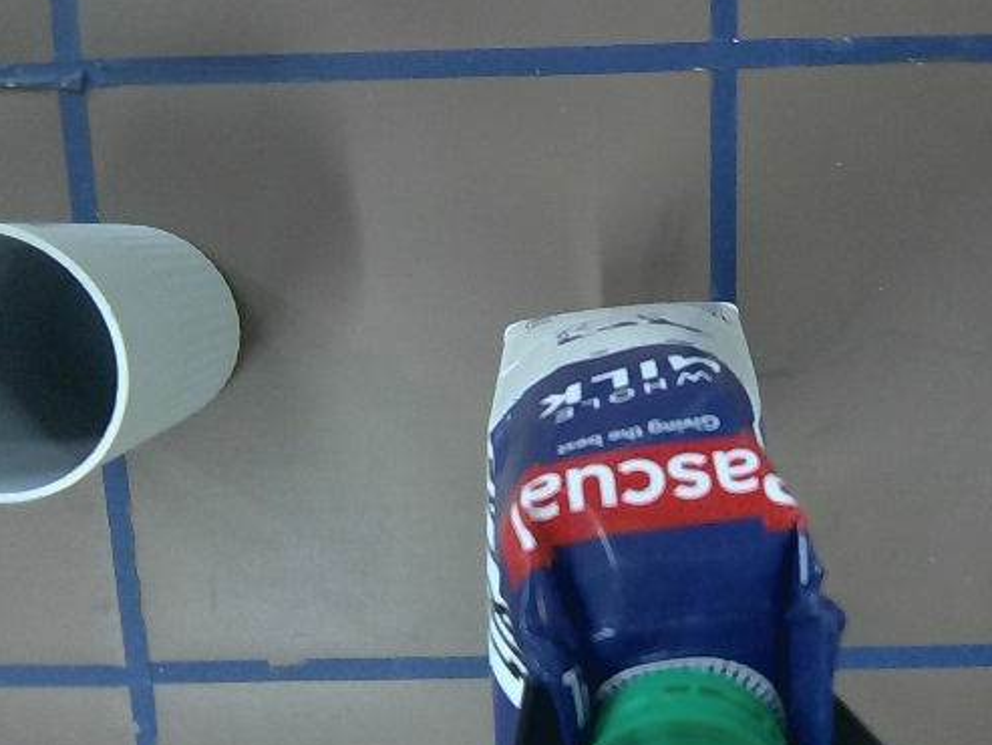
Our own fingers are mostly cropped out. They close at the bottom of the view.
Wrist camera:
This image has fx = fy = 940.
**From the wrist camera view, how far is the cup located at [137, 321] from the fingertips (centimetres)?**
approximately 20.8 cm

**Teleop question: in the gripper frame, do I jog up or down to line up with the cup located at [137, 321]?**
up

